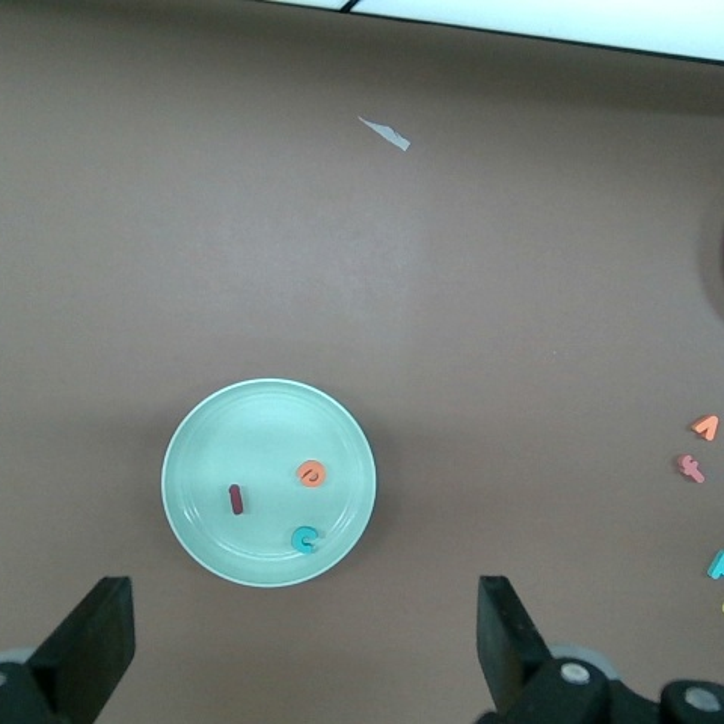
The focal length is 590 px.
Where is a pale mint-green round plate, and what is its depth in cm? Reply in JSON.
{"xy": [246, 438], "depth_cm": 55.9}
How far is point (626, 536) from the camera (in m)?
0.601
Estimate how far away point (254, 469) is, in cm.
56.2
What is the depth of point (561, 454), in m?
0.590
